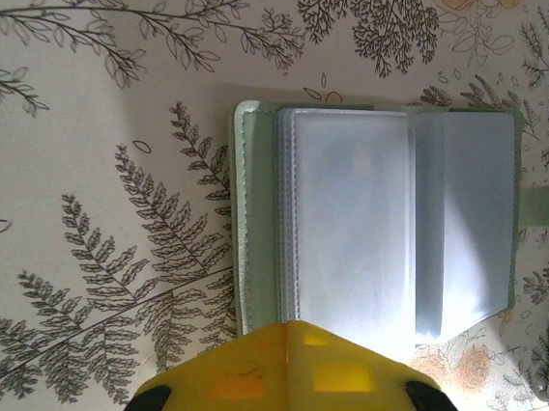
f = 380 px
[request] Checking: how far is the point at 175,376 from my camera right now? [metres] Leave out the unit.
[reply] 0.067
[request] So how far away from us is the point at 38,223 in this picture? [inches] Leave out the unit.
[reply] 3.6
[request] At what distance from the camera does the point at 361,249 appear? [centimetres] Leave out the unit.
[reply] 12.9
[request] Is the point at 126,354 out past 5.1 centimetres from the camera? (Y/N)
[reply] Y
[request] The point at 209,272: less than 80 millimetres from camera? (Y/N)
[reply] N
